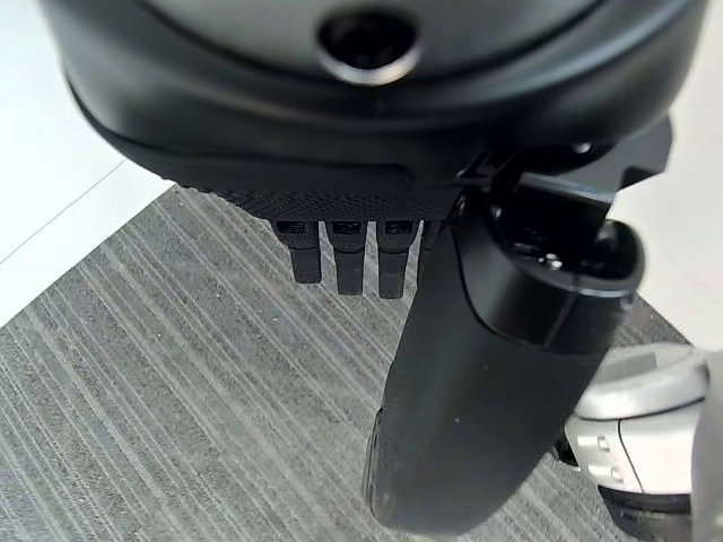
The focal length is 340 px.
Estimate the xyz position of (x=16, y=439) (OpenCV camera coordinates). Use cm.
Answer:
(-55.7, 23.9, 51.1)

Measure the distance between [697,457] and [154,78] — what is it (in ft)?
0.752

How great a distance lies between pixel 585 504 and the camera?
18.57 inches

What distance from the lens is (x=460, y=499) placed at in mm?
88

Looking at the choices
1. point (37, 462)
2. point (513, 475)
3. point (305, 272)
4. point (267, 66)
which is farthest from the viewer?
point (37, 462)

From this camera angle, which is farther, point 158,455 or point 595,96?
point 158,455

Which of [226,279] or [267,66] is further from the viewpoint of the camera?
[226,279]

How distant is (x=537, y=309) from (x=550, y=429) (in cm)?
3.0

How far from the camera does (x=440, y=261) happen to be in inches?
2.60

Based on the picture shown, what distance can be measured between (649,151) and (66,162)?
2.033 ft

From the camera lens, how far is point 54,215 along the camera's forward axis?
48.9cm

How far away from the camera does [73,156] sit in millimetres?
451

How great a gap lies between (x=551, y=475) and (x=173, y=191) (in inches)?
29.43

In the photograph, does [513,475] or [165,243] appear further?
[165,243]

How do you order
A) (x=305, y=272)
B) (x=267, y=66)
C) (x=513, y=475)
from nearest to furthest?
(x=267, y=66), (x=513, y=475), (x=305, y=272)

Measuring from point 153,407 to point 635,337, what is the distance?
0.741 metres

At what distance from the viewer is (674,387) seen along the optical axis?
16.8 centimetres

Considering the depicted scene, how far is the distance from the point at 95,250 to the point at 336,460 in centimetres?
52.6

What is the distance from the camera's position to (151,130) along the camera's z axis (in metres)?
0.053

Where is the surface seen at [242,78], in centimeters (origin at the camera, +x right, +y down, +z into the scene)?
(-1.8, -2.8, 4.6)

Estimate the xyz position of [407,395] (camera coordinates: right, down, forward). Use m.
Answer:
(0.007, 0.026, 0.079)

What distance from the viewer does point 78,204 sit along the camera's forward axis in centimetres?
50.3

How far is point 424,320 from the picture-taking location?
0.071 meters
